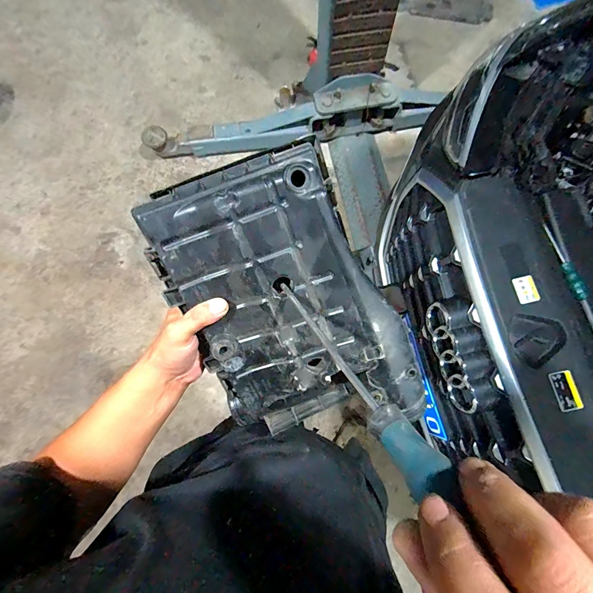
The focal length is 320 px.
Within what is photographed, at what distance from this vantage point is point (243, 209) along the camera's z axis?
302 mm

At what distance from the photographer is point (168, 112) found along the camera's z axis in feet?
6.35

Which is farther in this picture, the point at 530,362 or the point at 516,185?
the point at 516,185

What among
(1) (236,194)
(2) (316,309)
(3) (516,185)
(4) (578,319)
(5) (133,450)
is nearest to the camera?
(1) (236,194)

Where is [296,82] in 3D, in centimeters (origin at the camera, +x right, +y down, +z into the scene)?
(1.2, -126.7, 194.0)

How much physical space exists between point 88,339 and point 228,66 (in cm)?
174.7

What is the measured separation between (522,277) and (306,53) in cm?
196.3

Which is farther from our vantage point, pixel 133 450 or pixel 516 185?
pixel 516 185

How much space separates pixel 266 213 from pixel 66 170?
2.02 meters

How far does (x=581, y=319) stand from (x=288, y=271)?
0.73 m

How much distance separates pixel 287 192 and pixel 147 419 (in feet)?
0.97

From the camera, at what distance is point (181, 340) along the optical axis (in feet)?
1.11

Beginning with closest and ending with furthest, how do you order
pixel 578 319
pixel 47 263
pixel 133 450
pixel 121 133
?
1. pixel 133 450
2. pixel 578 319
3. pixel 47 263
4. pixel 121 133

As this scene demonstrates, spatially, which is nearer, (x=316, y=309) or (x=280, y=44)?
(x=316, y=309)

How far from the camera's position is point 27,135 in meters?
1.90

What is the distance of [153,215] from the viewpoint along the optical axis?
31.0cm

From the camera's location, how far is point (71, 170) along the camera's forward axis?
1.83 m

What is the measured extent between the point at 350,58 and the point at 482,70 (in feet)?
2.60

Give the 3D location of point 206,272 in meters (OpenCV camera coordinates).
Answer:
(-0.090, -0.024, 0.333)

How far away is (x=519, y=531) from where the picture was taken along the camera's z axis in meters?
0.09

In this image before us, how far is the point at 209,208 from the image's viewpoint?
11.96 inches

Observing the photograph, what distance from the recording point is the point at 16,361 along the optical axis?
155.2 cm

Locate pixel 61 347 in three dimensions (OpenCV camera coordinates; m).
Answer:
(-1.090, 0.243, 1.565)
